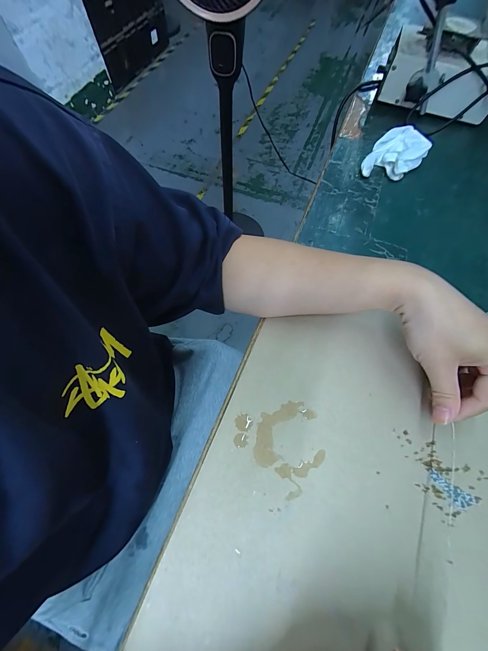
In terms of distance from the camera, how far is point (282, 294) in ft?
0.912

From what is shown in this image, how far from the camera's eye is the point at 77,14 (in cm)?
133.0

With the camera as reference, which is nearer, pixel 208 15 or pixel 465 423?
pixel 465 423

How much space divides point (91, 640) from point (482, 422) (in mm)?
574

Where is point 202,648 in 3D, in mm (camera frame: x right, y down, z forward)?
(-30, 234, 197)

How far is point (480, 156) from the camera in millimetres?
445

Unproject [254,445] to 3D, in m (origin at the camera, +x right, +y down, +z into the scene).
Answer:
(0.010, 0.112, 0.255)

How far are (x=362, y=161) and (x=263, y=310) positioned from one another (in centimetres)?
31.3

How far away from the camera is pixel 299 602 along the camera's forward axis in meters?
0.209

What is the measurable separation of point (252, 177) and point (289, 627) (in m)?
1.637

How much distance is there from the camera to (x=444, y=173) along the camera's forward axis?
0.422m

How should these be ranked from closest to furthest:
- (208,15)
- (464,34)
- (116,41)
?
(464,34) → (208,15) → (116,41)

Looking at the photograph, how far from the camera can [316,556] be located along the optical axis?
0.725 ft

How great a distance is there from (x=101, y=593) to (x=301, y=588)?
0.325 m

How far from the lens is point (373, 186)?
40.9 cm

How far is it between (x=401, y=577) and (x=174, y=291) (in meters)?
0.304

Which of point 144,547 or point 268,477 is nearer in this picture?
point 268,477

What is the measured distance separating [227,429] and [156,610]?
137mm

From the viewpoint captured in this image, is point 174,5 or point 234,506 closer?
point 234,506

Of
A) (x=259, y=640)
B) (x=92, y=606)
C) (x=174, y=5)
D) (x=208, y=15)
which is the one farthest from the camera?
(x=174, y=5)

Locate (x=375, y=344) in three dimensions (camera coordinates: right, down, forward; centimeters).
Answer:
(14.4, 2.1, 29.8)

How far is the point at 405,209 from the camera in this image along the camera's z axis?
39.1cm

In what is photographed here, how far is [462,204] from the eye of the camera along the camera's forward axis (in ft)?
1.302
